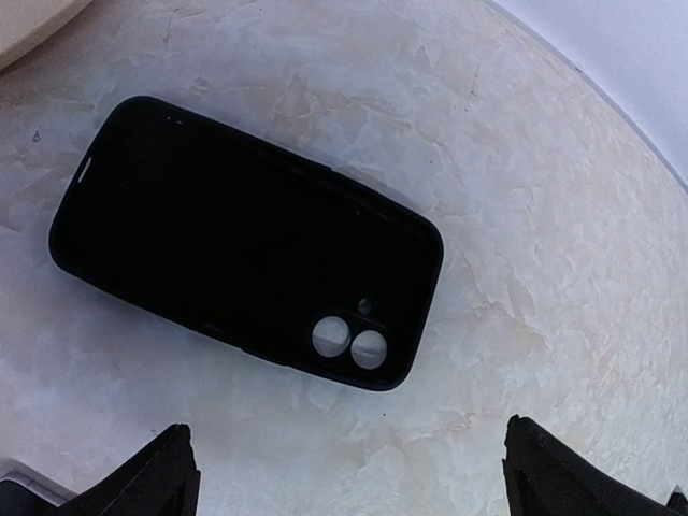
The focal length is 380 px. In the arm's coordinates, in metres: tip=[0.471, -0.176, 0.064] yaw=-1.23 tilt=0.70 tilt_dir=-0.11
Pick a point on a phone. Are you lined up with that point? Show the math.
Phone: at (191, 219)
Going straight down, the gripper lands at: (303, 406)
Gap right in the picture ≈ -0.044 m
Gap up in the picture ≈ 0.073 m
Picture right, in the arm's axes = (cos(yaw), sin(yaw)) = (cos(-1.23), sin(-1.23)) = (0.334, -0.942)
Picture up, in the arm's axes = (-sin(yaw), cos(yaw)) = (0.942, 0.334)
Move = gap right × picture right + gap up × picture up = -0.044 × (0.334, -0.942) + 0.073 × (0.942, 0.334) = (0.054, 0.066) m
Target = tip + move = (0.471, -0.176) + (0.054, 0.066) = (0.525, -0.110) m
Length of the move = √(0.054² + 0.066²) = 0.085 m
Lined up (within 0.02 m)? 0.085 ≥ 0.02, so no
